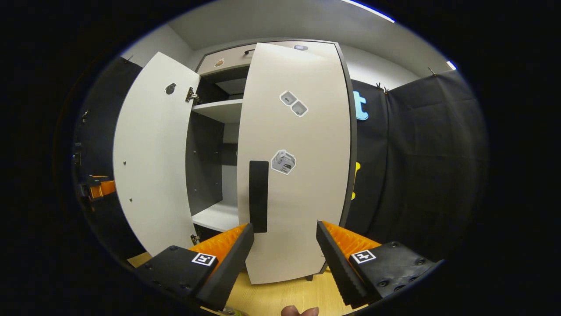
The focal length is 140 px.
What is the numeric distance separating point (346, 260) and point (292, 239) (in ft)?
1.009

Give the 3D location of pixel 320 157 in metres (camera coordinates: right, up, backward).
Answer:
(0.089, 0.010, -0.313)

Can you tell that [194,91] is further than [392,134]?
No

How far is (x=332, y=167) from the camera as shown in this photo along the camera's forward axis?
313mm

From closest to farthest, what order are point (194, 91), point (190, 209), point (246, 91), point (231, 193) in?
point (246, 91)
point (194, 91)
point (190, 209)
point (231, 193)

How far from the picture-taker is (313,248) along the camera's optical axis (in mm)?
325

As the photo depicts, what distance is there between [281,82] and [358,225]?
1.303 m

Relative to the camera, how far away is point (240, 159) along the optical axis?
12.19 inches

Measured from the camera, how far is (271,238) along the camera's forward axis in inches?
12.85

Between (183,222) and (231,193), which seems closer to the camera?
(183,222)

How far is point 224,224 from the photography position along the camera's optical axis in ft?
1.404

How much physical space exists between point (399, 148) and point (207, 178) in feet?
4.239

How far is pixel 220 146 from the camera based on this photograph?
0.646 metres

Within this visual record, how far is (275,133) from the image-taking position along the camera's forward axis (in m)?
0.311

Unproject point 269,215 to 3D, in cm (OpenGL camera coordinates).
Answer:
(-3.0, -15.1, -32.0)

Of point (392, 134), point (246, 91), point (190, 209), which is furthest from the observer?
point (392, 134)

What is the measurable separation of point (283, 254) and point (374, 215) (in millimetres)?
1074

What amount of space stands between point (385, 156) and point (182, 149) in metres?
1.331

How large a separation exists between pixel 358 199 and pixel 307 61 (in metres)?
1.106

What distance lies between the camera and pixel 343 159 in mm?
312

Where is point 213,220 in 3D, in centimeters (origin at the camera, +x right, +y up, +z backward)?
(-25.2, -25.1, -43.5)

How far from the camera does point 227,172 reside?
683 mm

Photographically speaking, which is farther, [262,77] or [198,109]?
[198,109]
